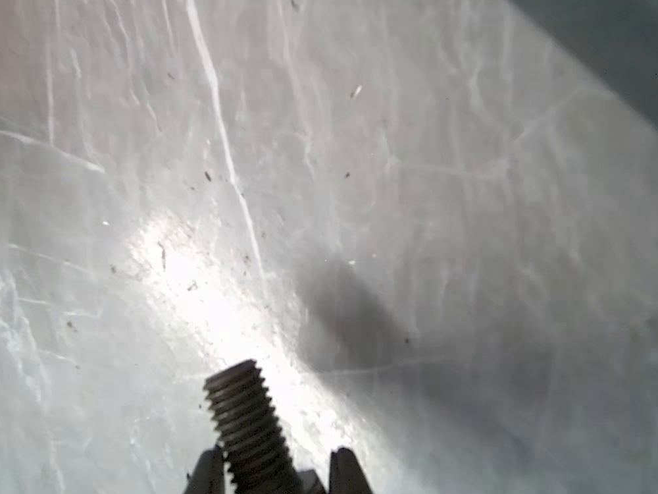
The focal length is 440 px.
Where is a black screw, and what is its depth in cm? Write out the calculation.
Pixel: (264, 477)
Edges: (223, 452), (281, 431)
Apparent size = sqrt((281 - 223)**2 + (452 - 431)**2) = 62 px
Physical size ~ 1.2 cm
Distance from the camera = focal length * physical size / apparent size = 440 * 1.2 / 62 = 8.5 cm
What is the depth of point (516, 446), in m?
0.11
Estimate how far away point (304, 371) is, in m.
0.12
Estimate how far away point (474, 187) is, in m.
0.10
